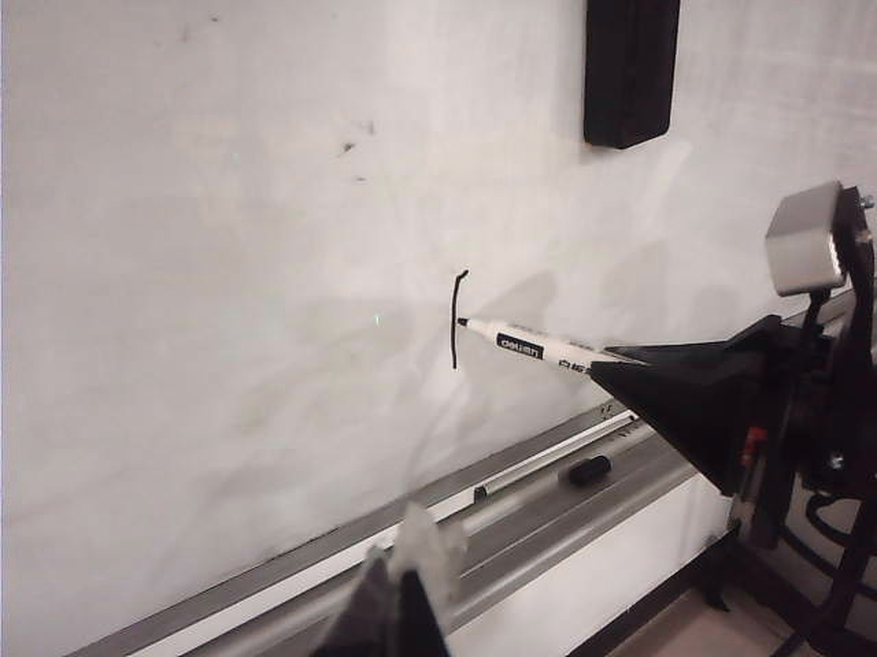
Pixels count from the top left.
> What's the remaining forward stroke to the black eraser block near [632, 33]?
The remaining forward travel before the fingers are even with the black eraser block near [632, 33] is 0.222 m.
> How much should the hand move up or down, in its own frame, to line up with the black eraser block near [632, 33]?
The TCP, moving up or down in the gripper's frame to center on the black eraser block near [632, 33], needs to go 0.166 m up.
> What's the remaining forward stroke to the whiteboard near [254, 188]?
The remaining forward travel before the fingers are even with the whiteboard near [254, 188] is 0.108 m.
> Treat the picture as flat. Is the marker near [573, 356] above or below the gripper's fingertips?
The marker near [573, 356] appears above the gripper's fingertips in the picture.
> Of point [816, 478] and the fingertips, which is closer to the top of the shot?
Point [816, 478] is closer to the top edge than the fingertips.
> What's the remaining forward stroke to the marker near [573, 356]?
The remaining forward travel before the fingers are even with the marker near [573, 356] is 0.133 m.
